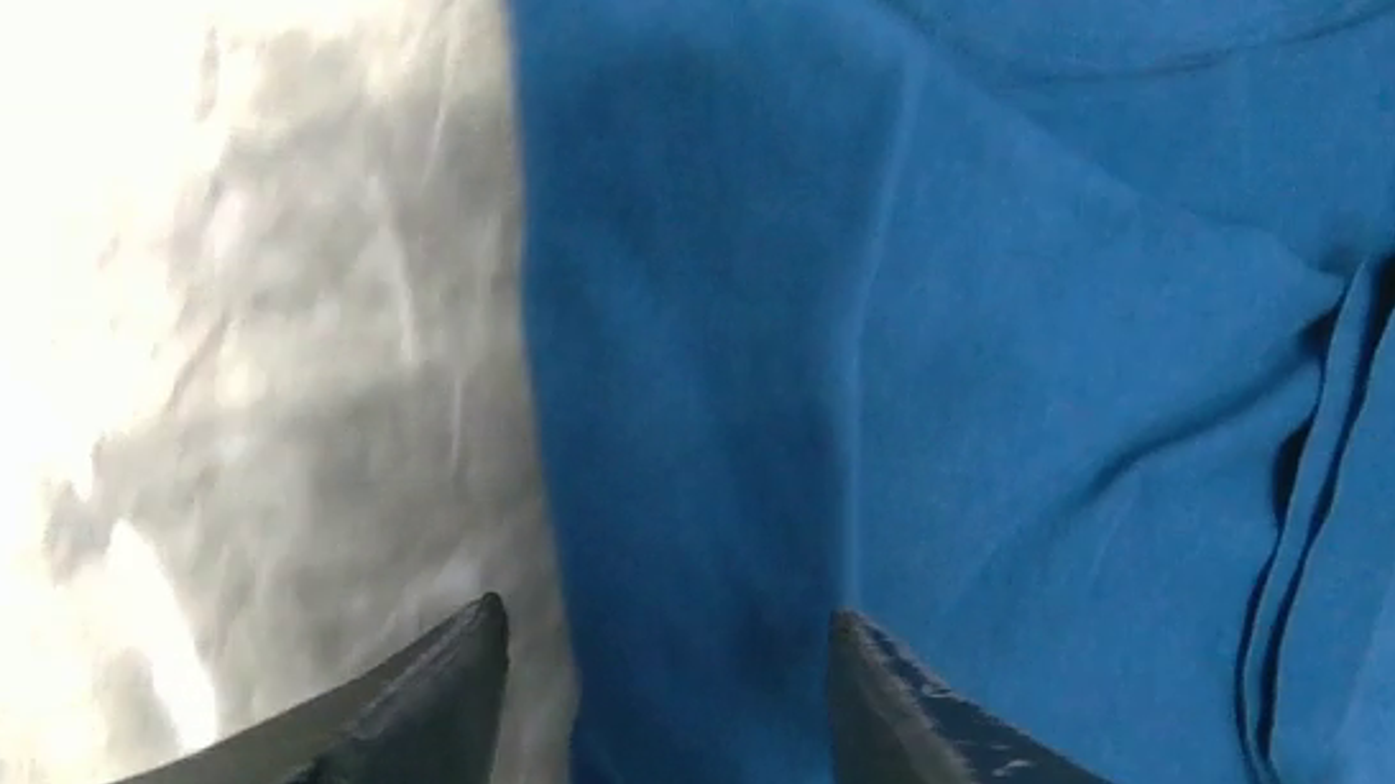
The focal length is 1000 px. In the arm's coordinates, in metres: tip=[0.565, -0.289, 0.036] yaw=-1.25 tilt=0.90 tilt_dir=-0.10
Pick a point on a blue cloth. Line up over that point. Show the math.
Blue cloth: at (1007, 292)
Spot straight below the gripper: (636, 617)
Offset right in the image: about 0.069 m
Offset up in the image: about 0.055 m
Image right, in the arm's axes = (cos(yaw), sin(yaw)) = (cos(-1.25), sin(-1.25)) = (0.315, -0.949)
Image up, in the arm's axes = (-sin(yaw), cos(yaw)) = (0.949, 0.315)
Move = offset right * image right + offset up * image up = 0.069 * (0.315, -0.949) + 0.055 * (0.949, 0.315) = (0.074, -0.048) m
Target = tip + move = (0.565, -0.289) + (0.074, -0.048) = (0.639, -0.337) m
Length of the move = sqrt(0.074^2 + (-0.048)^2) = 0.088 m
Lined up to begin with (within 0.02 m)? 0.088 >= 0.02, so no
